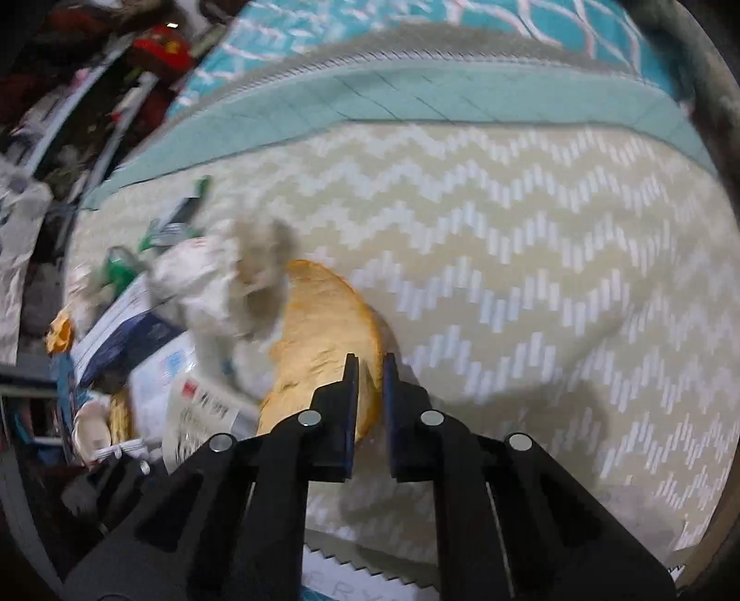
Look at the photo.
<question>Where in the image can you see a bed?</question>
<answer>(531, 258)</answer>
